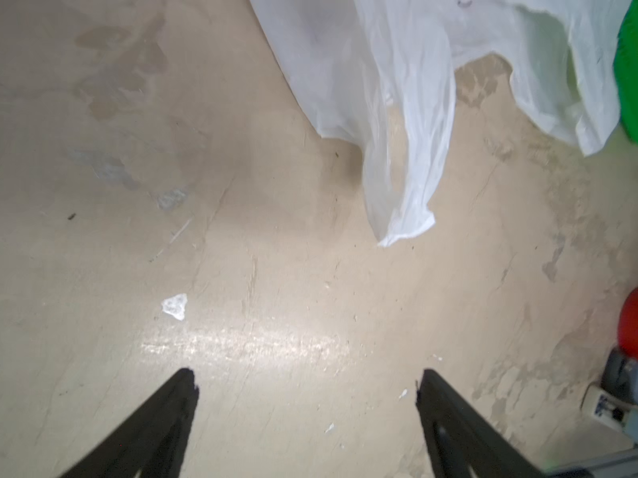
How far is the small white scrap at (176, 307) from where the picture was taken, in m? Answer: 0.185 m from the camera.
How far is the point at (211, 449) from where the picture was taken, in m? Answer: 0.203 m from the camera.
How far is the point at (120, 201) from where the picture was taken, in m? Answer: 0.167 m from the camera.
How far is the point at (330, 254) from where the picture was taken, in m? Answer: 0.227 m from the camera.
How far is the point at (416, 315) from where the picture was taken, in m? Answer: 0.267 m from the camera.
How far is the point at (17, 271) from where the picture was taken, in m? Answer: 0.151 m from the camera.
